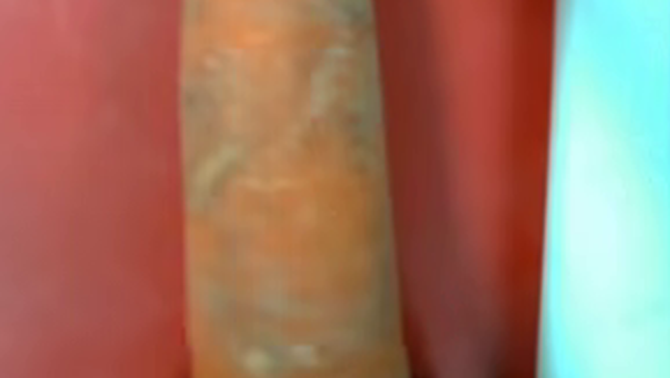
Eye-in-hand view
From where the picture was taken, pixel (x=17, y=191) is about nine centimetres away.
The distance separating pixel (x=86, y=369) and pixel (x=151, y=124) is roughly three centimetres.
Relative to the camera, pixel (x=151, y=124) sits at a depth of eight centimetres.
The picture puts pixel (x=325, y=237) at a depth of eight centimetres.
